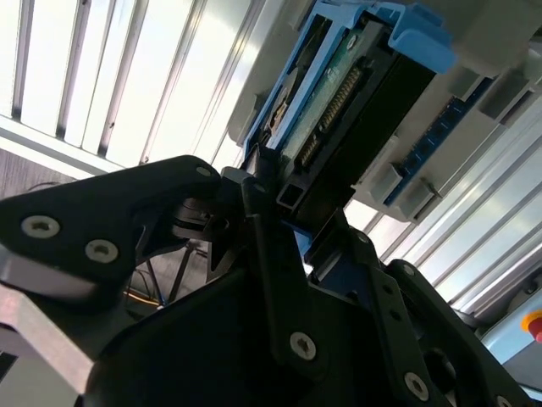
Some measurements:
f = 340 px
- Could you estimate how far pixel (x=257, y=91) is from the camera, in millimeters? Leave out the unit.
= 284
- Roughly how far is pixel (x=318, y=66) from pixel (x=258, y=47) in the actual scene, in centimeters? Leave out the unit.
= 15.4
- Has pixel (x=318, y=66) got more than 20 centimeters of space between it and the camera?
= no
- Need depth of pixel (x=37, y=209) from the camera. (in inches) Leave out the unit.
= 2.7
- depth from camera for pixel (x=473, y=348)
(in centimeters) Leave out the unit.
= 9.1
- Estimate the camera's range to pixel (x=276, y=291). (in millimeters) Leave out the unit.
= 75
